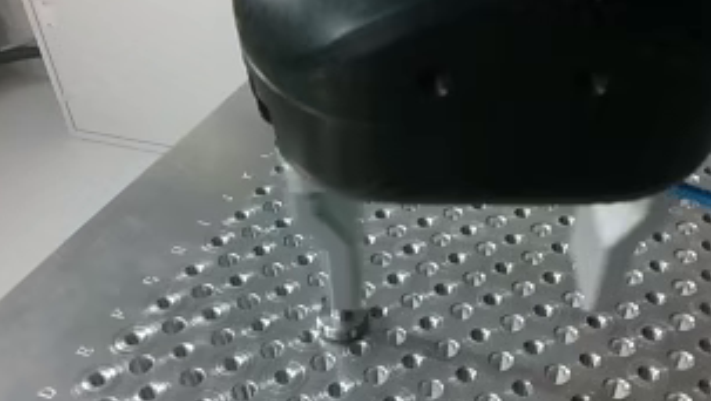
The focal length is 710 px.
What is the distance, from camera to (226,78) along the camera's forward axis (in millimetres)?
1520

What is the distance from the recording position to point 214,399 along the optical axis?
0.793 ft

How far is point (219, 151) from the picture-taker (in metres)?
0.373

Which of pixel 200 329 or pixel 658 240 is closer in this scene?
pixel 200 329

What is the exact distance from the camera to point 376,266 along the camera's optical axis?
0.292 m

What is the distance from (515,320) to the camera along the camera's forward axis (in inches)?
10.40

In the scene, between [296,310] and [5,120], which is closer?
[296,310]

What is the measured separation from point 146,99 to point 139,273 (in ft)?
4.644

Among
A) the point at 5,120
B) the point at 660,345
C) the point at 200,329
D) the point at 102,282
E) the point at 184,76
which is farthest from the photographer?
the point at 5,120

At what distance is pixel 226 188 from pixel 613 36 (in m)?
0.285

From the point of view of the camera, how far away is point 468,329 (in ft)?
0.853

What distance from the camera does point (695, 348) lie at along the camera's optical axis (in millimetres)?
245

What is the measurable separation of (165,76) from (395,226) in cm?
136.0

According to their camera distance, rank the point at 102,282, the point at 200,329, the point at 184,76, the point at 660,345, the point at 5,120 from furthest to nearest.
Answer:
the point at 5,120, the point at 184,76, the point at 102,282, the point at 200,329, the point at 660,345

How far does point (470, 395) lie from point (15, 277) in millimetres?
1336

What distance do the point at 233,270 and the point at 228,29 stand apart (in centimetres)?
122.2

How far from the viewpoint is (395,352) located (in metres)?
0.253

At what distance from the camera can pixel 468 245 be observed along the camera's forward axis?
0.983 ft

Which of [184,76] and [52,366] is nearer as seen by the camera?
[52,366]

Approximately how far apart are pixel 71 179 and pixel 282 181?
4.704 ft

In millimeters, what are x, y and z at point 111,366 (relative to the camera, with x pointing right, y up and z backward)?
(-85, -59, -257)

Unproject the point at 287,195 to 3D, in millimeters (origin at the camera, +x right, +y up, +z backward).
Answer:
(-32, 2, -338)

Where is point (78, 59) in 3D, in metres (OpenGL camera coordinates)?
(-0.602, 0.305, -1.651)
